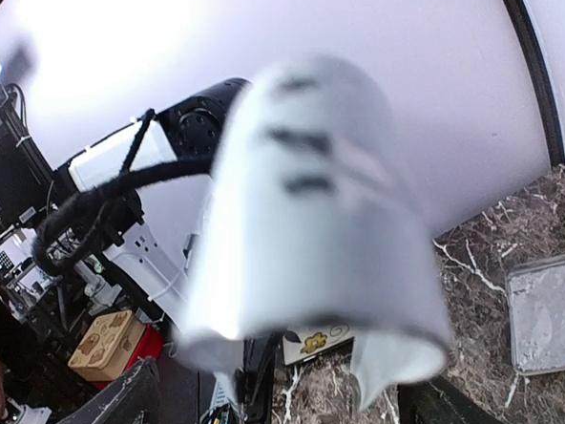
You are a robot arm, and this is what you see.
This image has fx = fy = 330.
How much further away from here is pixel (79, 153) than pixel (163, 117)?
A) 6.9 inches B) 3.4 inches C) 13.8 inches D) 1.7 inches
B)
What's the straight distance from pixel (12, 194) over to pixel (418, 91)?
A) 59.0 inches B) 37.0 inches
B)
Estimate how far from the lens pixel (418, 91) is.
A) 37.4 inches B) 66.6 inches C) 11.8 inches D) 21.0 inches
D)
What's the range from the camera to pixel (507, 296)?
A) 3.2 inches B) 1.5 inches C) 7.0 inches D) 15.3 inches
D)
Can you tell me which is farther away, pixel (12, 194) or pixel (200, 41)?
A) pixel (200, 41) B) pixel (12, 194)
B)
How far is pixel (270, 10) from me, looking through this camera?
A) 59.4 inches B) 33.7 inches C) 19.1 inches
C)
Give the 3D distance separating pixel (507, 296) and pixel (270, 10).
A) 48.5 inches B) 23.2 inches
B)
